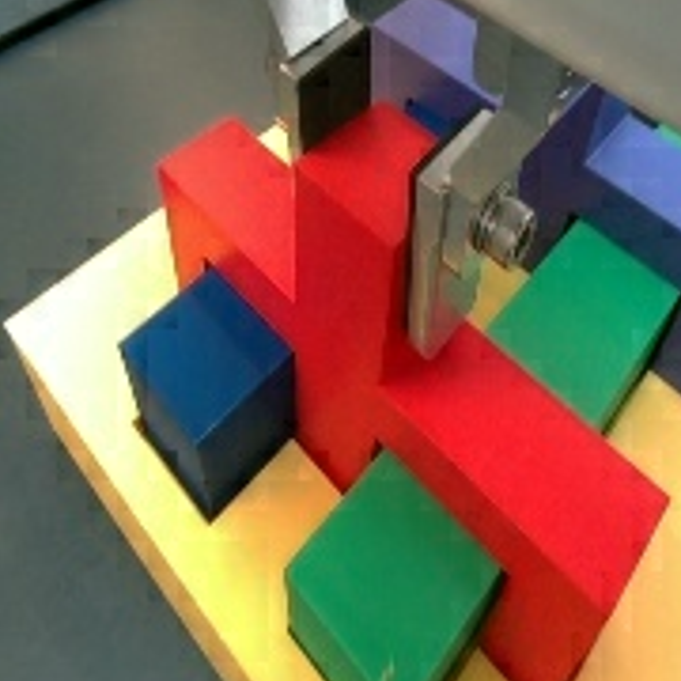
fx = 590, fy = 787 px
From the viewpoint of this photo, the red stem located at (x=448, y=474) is 14 centimetres away.
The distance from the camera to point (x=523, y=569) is 13 centimetres.
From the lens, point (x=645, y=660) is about 15 centimetres away.
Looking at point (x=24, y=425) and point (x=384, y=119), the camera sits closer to point (x=384, y=119).
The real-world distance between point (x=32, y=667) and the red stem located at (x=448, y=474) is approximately 16 centimetres.
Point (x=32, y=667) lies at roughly 20 centimetres from the camera.
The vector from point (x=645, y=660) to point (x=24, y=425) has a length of 24 centimetres.
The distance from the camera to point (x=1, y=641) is 21 centimetres.
